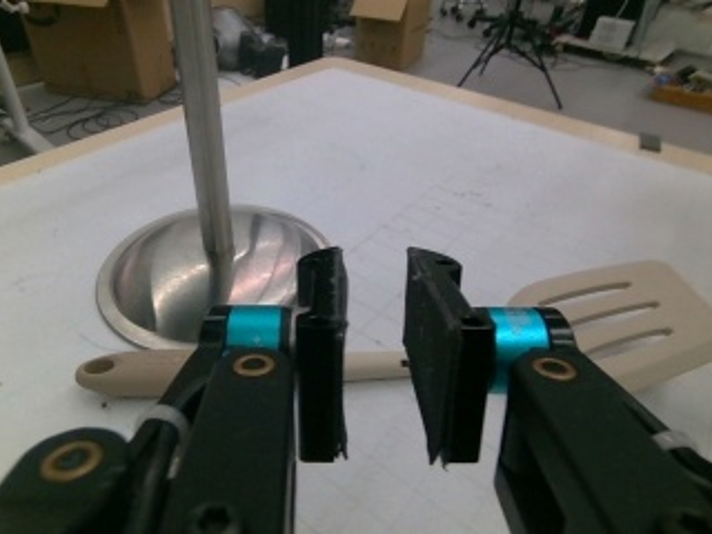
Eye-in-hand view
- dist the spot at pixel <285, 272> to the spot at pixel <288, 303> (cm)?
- 2.8 cm.
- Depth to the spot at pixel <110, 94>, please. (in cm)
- 211.9 cm.
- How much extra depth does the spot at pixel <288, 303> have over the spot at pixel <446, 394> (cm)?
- 20.4 cm.
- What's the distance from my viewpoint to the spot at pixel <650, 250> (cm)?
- 35.9 cm.
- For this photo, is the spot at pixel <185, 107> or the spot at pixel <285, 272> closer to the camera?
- The spot at pixel <185, 107>.
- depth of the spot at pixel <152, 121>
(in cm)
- 52.7 cm.
